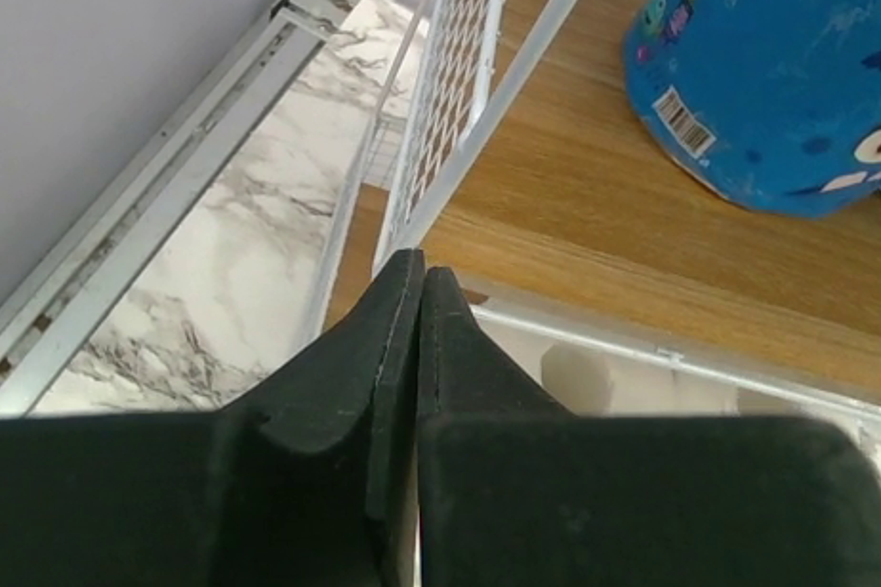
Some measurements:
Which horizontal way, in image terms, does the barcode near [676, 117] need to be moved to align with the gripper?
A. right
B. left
B
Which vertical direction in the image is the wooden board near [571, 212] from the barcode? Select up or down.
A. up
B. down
B
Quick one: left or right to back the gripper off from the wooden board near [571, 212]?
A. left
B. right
A
